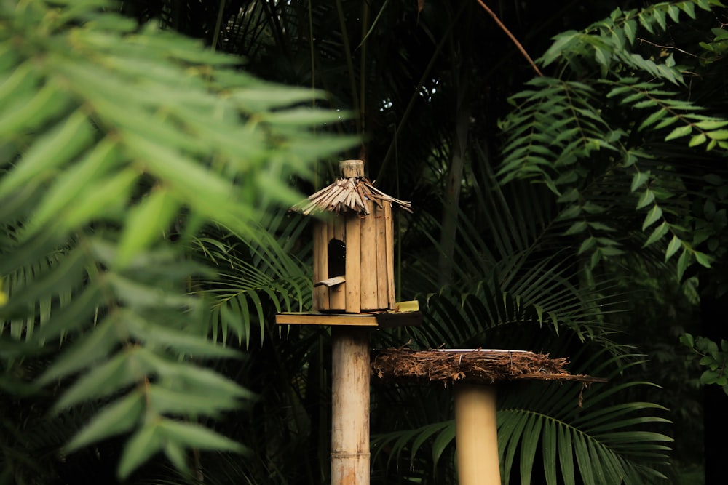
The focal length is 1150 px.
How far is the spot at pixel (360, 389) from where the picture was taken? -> Somewhere near 299.0 centimeters.
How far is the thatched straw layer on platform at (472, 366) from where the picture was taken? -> Somewhere near 294.0 centimeters.
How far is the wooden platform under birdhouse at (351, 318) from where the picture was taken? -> Somewhere near 293.3 centimeters.
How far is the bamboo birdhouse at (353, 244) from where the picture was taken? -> Somewhere near 300.8 centimeters.
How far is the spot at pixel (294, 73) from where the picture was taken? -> Somewhere near 412.4 centimeters.
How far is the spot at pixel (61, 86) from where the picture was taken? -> Somewhere near 142.8 centimeters.
